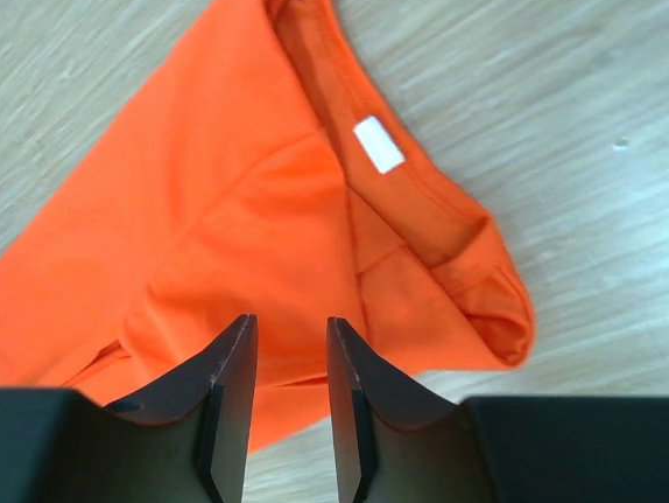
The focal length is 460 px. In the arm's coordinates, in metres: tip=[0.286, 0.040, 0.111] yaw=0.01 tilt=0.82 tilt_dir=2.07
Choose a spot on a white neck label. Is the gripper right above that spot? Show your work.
White neck label: pixel (378, 144)
Spot straight below the gripper: (370, 281)
Error right in the image ≈ 0.001 m
Error up in the image ≈ 0.066 m
Image right, in the arm's axes = (cos(yaw), sin(yaw)) = (cos(0.01), sin(0.01)) = (1.000, 0.010)
Image up, in the arm's axes = (-sin(yaw), cos(yaw)) = (-0.010, 1.000)
Move = error right * image right + error up * image up = 0.001 * (1.000, 0.010) + 0.066 * (-0.010, 1.000) = (0.000, 0.066) m
New position = tip + move = (0.286, 0.040) + (0.000, 0.066) = (0.286, 0.106) m
Length of the move = sqrt(0.000^2 + 0.066^2) = 0.066 m
Lined up (within 0.02 m)? 0.066 >= 0.02, so no
